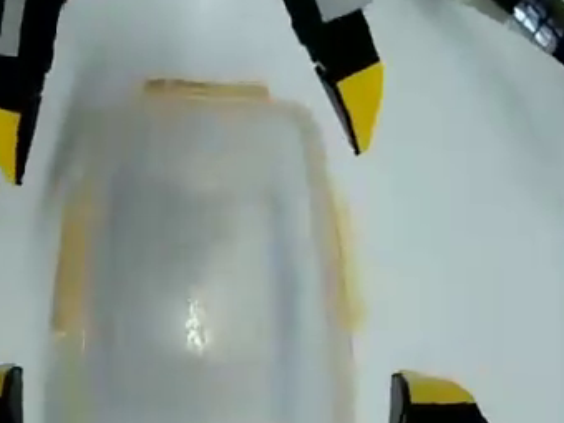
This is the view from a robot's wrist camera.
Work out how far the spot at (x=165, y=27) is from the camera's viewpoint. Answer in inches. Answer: 11.2 inches
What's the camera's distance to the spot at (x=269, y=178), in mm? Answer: 237 millimeters
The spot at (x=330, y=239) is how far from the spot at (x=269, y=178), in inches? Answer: 2.3 inches
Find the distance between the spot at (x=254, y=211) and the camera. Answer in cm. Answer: 22.3 centimeters
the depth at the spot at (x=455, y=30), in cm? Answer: 46.3 centimeters
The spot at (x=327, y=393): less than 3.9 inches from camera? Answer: no
